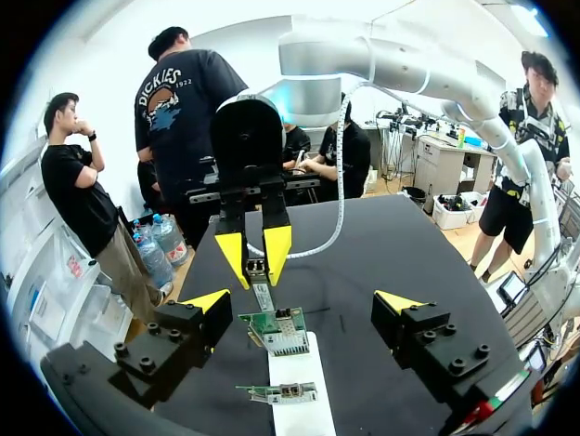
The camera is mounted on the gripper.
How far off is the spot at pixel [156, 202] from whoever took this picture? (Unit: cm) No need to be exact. Roughly 153 cm.
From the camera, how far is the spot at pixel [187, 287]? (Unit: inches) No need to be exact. 16 in, roughly.
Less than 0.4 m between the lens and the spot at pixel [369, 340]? Yes.
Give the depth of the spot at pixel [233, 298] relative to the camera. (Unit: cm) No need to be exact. Close to 36 cm.
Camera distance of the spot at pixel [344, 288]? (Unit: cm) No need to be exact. Maybe 35 cm.
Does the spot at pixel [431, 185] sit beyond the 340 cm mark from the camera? No.
